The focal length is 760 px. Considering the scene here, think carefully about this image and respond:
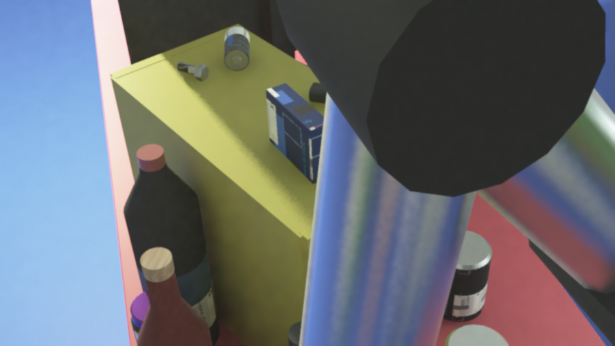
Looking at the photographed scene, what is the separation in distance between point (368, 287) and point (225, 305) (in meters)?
0.667

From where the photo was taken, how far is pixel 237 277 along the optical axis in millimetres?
928

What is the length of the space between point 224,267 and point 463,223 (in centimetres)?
62.0

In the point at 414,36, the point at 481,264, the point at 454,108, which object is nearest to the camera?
the point at 414,36

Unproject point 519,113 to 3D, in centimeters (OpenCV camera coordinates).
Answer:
(8.3, -2.3, 29.8)

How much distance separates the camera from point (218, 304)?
1.030 metres

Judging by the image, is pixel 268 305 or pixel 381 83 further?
pixel 268 305

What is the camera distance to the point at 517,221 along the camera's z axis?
0.397 meters

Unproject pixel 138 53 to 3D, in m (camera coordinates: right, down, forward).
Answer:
(-0.268, -0.190, 1.209)

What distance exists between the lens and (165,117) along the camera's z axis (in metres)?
0.915

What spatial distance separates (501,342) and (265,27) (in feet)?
2.455

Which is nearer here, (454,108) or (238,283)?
(454,108)

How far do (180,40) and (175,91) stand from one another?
0.325m

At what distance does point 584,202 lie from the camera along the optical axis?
37.1cm

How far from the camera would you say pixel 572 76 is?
0.971 feet

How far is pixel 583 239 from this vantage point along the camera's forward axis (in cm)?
39.4

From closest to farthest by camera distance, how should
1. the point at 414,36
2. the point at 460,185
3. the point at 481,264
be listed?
1. the point at 414,36
2. the point at 460,185
3. the point at 481,264

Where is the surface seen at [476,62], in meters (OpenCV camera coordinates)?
(0.061, -0.040, 0.275)

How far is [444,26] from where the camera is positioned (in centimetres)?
26.1

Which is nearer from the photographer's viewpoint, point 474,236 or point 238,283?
point 238,283

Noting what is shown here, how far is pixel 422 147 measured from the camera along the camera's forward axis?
11.46 inches

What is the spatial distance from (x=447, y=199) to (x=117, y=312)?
189.1 cm

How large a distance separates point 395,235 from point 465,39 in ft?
0.360
